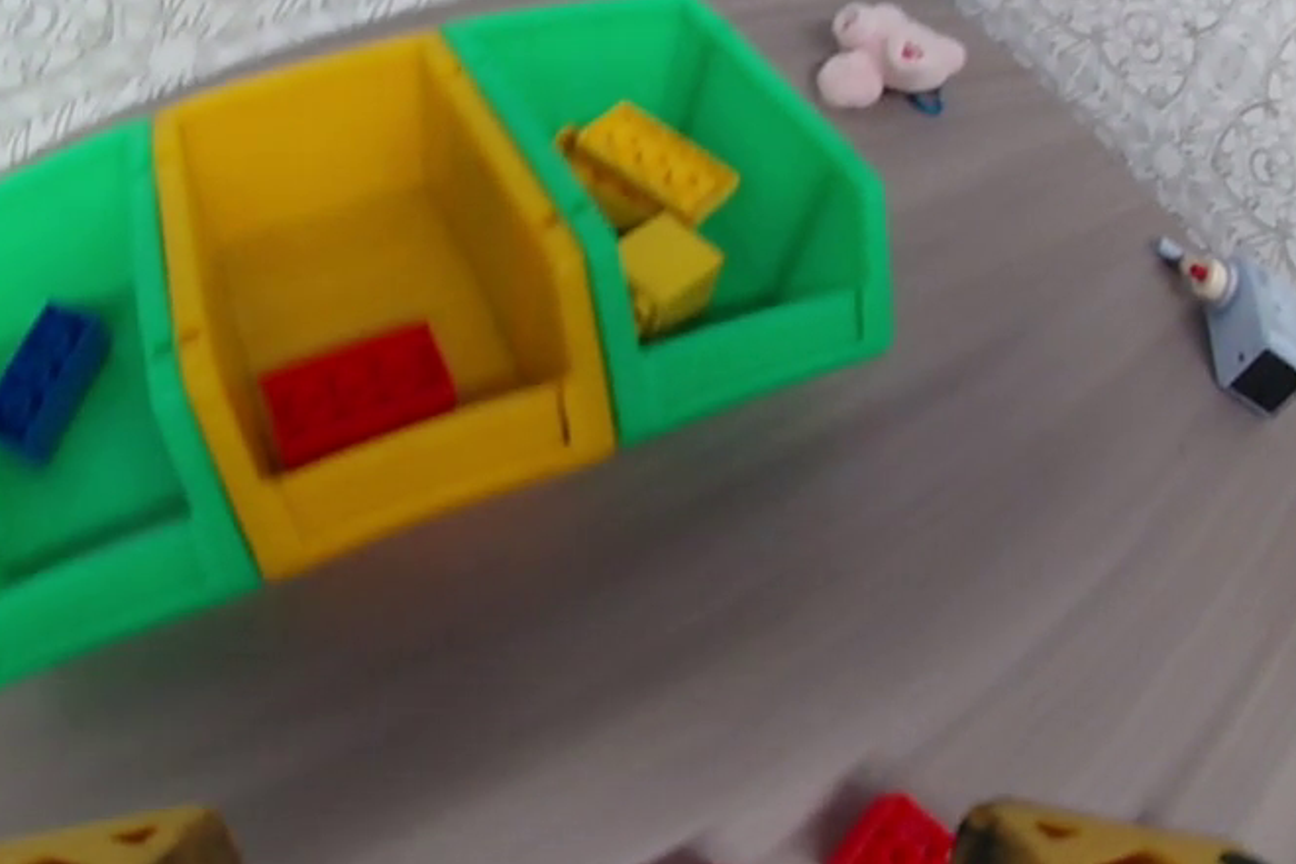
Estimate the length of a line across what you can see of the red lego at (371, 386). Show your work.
Actual size ≈ 6.3 cm
Edge pixels: (271, 424), (442, 360)
Size in pixels = √((442 - 271)² + (424 - 360)²) = 183 px
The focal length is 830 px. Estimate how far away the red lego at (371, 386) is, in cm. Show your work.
Depth = focal length · actual size / size in pixels = 830 · 6.3 / 183 = 28.6 cm
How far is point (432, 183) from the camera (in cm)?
34.0
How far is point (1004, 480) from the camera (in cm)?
31.2
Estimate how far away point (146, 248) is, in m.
0.229
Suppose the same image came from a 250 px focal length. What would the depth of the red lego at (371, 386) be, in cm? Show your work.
Depth = focal length · actual size / size in pixels = 250 · 6.3 / 183 = 8.6 cm
